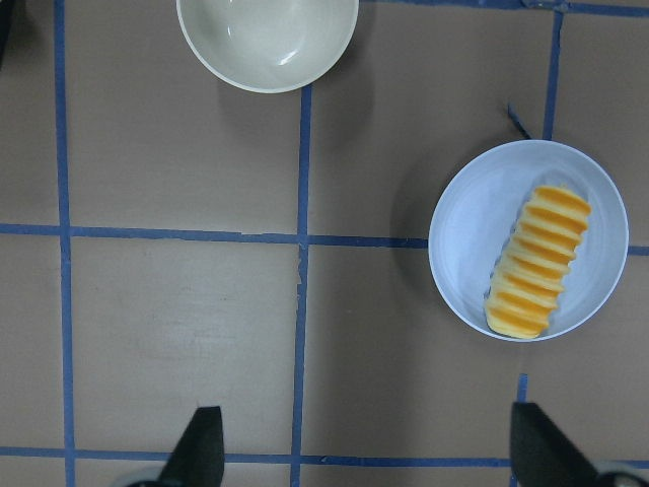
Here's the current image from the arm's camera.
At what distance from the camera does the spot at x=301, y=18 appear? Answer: 0.451 m
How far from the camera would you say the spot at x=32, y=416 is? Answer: 0.498 m
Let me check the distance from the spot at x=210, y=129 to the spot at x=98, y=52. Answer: 0.130 m
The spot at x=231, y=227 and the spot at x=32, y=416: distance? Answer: 0.294 m
